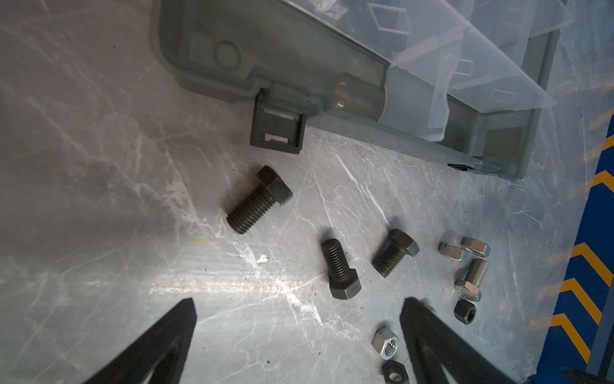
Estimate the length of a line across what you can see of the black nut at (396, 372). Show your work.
True size ≈ 2.4 cm
Opposite edges: (382, 372), (406, 372)
Apparent size = 406 - 382 = 24 px
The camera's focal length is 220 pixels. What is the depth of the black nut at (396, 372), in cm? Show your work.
Depth = focal length · true size / apparent size = 220 · 2.4 / 24 = 22.0 cm
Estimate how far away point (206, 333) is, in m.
0.14
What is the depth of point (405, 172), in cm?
20.5
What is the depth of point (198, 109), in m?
0.12
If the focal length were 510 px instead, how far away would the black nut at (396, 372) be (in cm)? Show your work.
Depth = focal length · true size / apparent size = 510 · 2.4 / 24 = 51.0 cm
